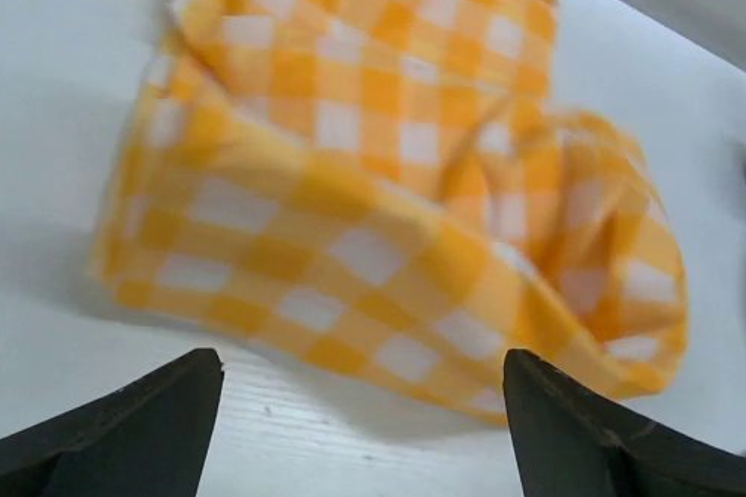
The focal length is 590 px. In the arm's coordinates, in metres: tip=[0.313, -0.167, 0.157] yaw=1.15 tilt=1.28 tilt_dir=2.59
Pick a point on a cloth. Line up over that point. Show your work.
Cloth: at (353, 186)
Where the gripper would land: (250, 435)
Offset right in the image ≈ 0.007 m
Offset up in the image ≈ 0.074 m
Image right, in the arm's axes = (cos(yaw), sin(yaw)) = (cos(1.15), sin(1.15)) = (0.408, 0.913)
Image up, in the arm's axes = (-sin(yaw), cos(yaw)) = (-0.913, 0.408)
Move = offset right × image right + offset up × image up = 0.007 × (0.408, 0.913) + 0.074 × (-0.913, 0.408) = (-0.065, 0.037) m
New position = tip + move = (0.313, -0.167) + (-0.065, 0.037) = (0.248, -0.130) m
Distance to move = √((-0.065)² + 0.037²) = 0.075 m
Lined up before moving (within 0.02 m)? 0.075 ≥ 0.02, so no
